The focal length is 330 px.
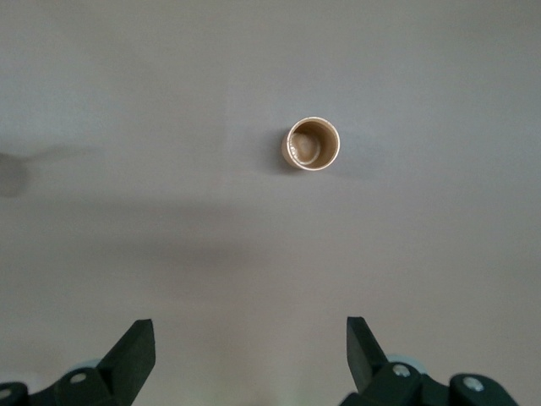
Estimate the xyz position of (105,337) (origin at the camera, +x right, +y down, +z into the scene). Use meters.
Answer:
(-0.340, 0.271, 0.658)

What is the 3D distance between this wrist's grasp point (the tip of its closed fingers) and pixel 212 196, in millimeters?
477

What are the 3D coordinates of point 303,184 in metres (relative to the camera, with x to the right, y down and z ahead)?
(0.060, -0.037, 0.626)

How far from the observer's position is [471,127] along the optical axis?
2.027 feet

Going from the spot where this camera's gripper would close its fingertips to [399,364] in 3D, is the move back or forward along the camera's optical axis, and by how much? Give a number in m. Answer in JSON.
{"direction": "back", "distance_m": 0.058}

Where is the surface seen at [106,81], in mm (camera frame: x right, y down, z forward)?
(-301, -223, 590)

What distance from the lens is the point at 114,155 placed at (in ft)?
1.995

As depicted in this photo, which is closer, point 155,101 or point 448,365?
point 155,101

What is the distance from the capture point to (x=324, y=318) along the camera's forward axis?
0.664 metres

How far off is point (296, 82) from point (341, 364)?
0.574 m

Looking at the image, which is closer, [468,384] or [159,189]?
[468,384]

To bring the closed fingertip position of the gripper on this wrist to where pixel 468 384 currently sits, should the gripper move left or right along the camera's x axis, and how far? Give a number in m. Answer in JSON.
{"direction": "right", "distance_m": 0.068}

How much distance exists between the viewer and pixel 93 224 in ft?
2.048

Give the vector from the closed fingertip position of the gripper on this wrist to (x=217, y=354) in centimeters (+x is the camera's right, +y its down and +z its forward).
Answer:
(-10.2, 25.0, 50.5)

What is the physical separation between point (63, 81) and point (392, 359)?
840 mm

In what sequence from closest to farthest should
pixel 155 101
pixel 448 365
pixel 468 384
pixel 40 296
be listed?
pixel 468 384
pixel 155 101
pixel 40 296
pixel 448 365

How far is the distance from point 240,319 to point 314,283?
0.541 ft

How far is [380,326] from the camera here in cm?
66.9

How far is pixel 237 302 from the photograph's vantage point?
654mm

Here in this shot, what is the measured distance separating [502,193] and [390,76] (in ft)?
1.049

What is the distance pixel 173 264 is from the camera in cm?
63.9

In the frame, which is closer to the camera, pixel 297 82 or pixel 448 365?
pixel 297 82

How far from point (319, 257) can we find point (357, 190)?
0.150m

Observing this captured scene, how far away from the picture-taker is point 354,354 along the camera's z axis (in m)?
0.136

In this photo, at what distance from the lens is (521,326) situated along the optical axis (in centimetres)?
67.7

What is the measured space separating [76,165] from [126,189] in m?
0.102

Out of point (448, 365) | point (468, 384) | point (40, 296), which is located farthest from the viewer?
point (448, 365)
